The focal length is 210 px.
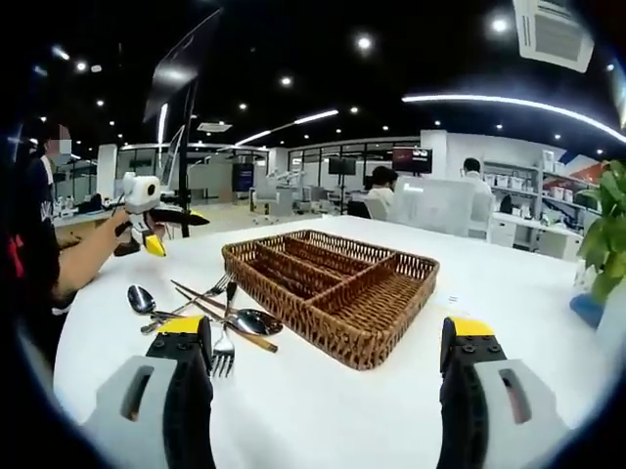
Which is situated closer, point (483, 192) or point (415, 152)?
point (483, 192)

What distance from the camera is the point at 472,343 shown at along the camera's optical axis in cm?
6.3

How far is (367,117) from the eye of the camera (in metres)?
4.46

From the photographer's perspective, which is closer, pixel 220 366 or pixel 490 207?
pixel 220 366

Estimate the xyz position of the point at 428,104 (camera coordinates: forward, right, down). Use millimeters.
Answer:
(3250, 2133, -2487)

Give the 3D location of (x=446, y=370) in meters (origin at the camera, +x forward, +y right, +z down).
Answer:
(0.065, 0.056, 0.066)

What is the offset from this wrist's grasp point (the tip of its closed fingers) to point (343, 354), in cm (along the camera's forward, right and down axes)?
(5.8, 1.0, 7.7)

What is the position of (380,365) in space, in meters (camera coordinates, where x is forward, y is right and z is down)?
(0.185, 0.062, 0.154)

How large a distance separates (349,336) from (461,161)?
527.0cm

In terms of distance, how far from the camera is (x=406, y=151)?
108.79 inches

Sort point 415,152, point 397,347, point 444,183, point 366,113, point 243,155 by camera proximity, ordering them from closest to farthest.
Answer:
point 397,347
point 444,183
point 415,152
point 366,113
point 243,155

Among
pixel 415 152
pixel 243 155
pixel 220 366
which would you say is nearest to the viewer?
pixel 220 366

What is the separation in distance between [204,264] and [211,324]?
0.23 metres

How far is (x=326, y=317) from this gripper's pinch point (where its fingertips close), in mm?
75

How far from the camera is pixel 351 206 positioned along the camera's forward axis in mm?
4140

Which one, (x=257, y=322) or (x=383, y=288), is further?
(x=383, y=288)

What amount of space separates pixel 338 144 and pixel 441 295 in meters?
5.86

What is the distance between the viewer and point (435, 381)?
15.2 cm

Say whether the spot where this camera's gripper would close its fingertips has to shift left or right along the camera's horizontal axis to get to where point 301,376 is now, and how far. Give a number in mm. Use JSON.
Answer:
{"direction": "left", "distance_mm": 34}

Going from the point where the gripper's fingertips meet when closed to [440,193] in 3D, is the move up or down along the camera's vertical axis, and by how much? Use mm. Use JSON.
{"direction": "up", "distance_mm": 222}

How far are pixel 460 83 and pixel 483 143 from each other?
83.68 inches

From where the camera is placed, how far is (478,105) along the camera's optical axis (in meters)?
2.60

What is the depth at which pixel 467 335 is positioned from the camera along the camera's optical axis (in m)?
0.07

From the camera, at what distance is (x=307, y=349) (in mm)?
212

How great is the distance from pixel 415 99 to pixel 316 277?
413.1 centimetres

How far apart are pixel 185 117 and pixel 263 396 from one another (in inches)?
37.01

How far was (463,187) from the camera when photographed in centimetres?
83.7
